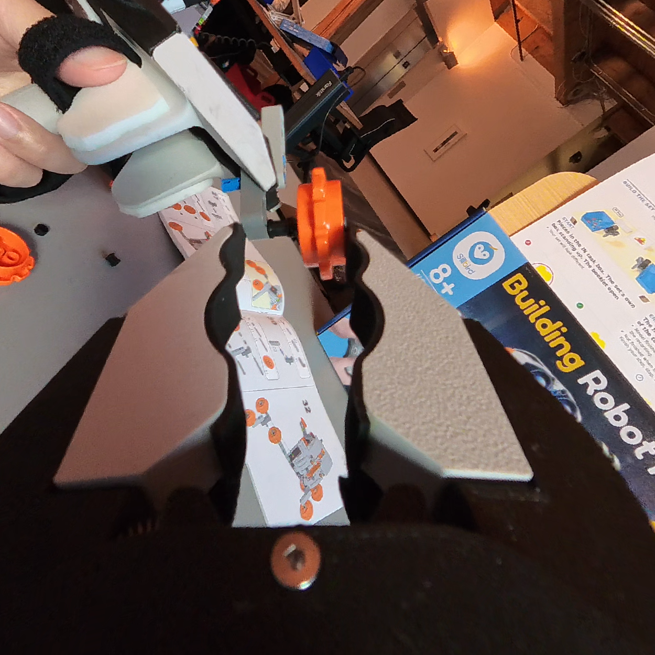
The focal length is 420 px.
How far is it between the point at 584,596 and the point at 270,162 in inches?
5.25

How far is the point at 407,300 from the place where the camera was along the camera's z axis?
10.0cm

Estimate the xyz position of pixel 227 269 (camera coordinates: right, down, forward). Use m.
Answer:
(-0.027, -0.017, 0.108)

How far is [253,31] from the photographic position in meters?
2.165

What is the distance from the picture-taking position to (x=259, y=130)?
0.141 meters

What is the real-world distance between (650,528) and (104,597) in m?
0.070

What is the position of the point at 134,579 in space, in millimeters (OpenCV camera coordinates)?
(-23, 28, 52)

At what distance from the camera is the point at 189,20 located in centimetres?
30.0

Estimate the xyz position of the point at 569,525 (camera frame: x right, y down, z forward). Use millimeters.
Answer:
(32, 25, 64)

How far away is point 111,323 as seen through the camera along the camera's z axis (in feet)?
0.299

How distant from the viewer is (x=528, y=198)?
50.4cm

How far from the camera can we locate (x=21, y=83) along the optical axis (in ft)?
0.555

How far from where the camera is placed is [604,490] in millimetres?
68

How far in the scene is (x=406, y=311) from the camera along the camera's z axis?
0.318 feet
